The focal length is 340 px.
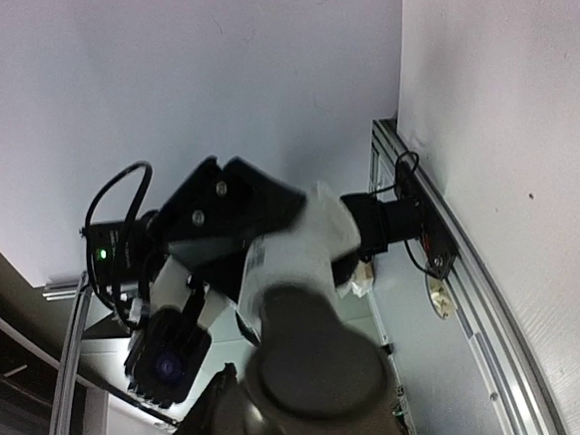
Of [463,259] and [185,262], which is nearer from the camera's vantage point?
[185,262]

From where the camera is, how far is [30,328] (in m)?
1.910

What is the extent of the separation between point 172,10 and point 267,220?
42.6 centimetres

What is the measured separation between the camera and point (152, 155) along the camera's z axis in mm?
570

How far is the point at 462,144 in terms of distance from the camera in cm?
36.5

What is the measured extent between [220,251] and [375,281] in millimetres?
775

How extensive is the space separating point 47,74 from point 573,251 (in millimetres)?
703

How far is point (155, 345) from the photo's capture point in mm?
162

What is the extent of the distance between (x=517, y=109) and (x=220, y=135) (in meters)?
0.452

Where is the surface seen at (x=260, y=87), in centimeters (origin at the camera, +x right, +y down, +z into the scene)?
(-4.7, -20.4, 51.3)

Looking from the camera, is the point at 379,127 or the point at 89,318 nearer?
the point at 379,127

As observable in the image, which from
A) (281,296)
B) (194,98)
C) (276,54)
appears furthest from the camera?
(194,98)

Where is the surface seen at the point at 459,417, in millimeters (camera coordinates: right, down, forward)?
(266, 313, 431)

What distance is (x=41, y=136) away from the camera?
1.629 feet

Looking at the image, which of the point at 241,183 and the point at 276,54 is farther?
the point at 276,54

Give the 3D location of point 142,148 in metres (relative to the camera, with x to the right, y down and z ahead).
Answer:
(-0.259, -0.121, 0.558)

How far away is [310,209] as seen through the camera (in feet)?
0.459

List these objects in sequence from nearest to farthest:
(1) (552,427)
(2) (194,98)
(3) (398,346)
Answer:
(1) (552,427) < (2) (194,98) < (3) (398,346)

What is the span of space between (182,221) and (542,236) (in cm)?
29.2

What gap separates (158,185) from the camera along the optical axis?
24.28 inches

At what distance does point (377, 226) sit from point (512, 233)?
0.633 ft

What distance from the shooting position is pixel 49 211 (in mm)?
621

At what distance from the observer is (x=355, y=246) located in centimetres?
14.9
